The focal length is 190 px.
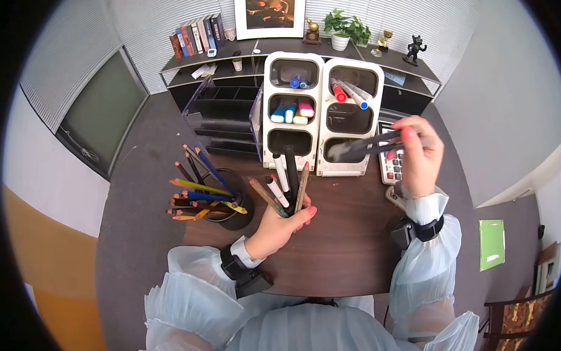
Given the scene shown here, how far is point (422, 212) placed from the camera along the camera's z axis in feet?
0.671

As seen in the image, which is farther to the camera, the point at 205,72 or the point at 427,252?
the point at 205,72

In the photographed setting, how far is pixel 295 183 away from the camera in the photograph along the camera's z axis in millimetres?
272

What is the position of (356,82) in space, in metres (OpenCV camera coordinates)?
(0.160, -0.200, 0.345)

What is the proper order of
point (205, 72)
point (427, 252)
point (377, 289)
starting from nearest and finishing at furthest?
point (427, 252) < point (377, 289) < point (205, 72)

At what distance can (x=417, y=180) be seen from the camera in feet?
0.596

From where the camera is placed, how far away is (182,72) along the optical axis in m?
1.213

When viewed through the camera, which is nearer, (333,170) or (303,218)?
(303,218)

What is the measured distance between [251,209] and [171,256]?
0.184m

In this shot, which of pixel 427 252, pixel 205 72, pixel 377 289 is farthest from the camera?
pixel 205 72

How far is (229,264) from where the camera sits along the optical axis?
0.266 meters

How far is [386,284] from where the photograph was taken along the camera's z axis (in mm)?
282

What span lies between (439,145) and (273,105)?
339 millimetres

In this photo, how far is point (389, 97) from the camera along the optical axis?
6.177 ft

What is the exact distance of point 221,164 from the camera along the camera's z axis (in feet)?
1.396

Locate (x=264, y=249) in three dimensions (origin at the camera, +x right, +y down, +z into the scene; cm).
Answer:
(-2.5, 11.3, 27.3)

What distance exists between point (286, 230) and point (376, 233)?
19.5 cm

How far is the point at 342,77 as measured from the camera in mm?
345

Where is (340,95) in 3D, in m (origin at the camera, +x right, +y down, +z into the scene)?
(0.084, -0.115, 0.241)

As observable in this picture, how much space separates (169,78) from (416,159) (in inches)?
67.42

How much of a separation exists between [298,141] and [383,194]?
0.733ft

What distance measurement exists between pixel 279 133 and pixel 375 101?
208mm
